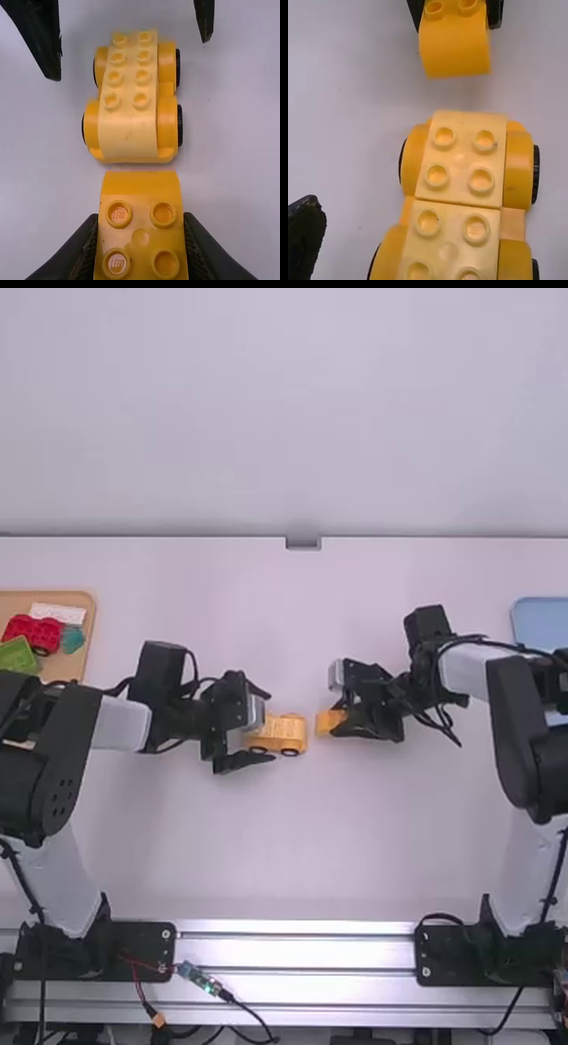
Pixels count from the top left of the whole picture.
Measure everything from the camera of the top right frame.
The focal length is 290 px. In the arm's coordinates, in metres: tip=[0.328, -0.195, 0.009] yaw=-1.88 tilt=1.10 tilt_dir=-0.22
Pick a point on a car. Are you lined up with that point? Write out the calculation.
Car: at (462, 193)
Where the gripper would land if lowered straight down: (459, 218)
Gap right in the image ≈ 0.002 m
Gap up in the image ≈ 0.008 m
Image right, in the arm's axes = (cos(yaw), sin(yaw)) = (cos(-1.88), sin(-1.88)) = (-0.304, -0.953)
Image up, in the arm's axes = (-sin(yaw), cos(yaw)) = (0.953, -0.304)
Move = gap right × image right + gap up × image up = 0.002 × (-0.304, -0.953) + 0.008 × (0.953, -0.304) = (0.007, -0.004) m
New position = tip + move = (0.328, -0.195) + (0.007, -0.004) = (0.335, -0.199) m
Distance to move = √(0.007² + (-0.004)²) = 0.008 m
Lined up (within 0.02 m)? 0.008 < 0.02, so yes
